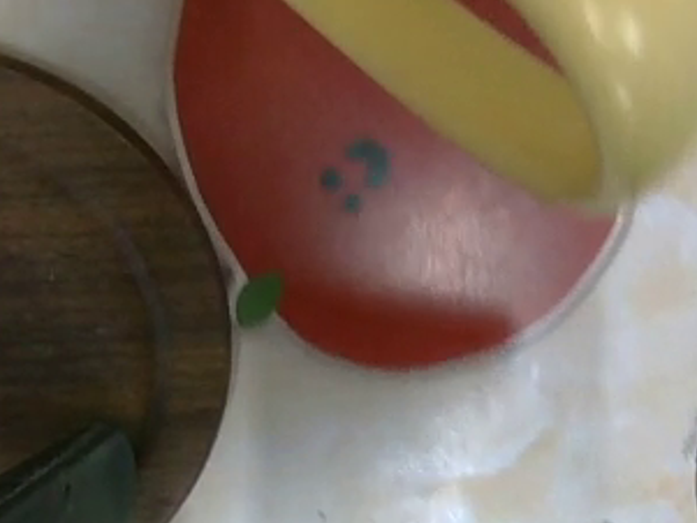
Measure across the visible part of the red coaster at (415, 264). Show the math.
Physical span ≈ 7.2 cm
Edge pixels: (174, 97), (523, 334)
Span in the image = sqrt((523 - 174)^2 + (334 - 97)^2) = 422 px
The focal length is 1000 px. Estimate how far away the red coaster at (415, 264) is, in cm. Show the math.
Distance from the camera = focal length * physical span / span in the image = 1000 * 7.2 / 422 = 17.1 cm
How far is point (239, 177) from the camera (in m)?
0.158
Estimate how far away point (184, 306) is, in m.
0.155
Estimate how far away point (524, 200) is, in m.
0.175
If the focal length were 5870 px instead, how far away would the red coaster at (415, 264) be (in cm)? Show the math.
Distance from the camera = focal length * physical span / span in the image = 5870 * 7.2 / 422 = 100.2 cm
